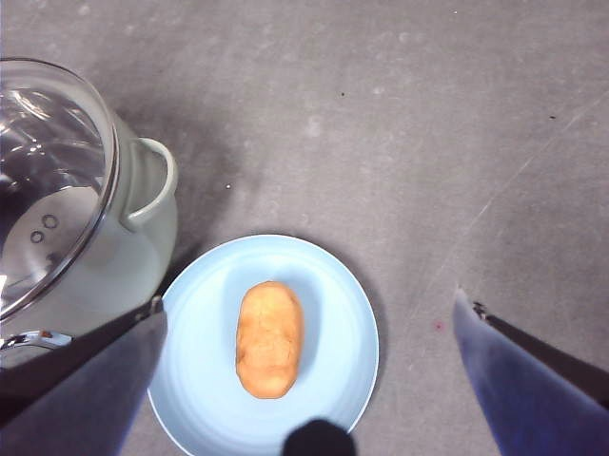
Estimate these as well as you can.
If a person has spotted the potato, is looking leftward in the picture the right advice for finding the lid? yes
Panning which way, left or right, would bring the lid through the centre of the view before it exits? left
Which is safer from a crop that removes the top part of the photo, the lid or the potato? the potato
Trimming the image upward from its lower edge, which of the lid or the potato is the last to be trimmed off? the lid
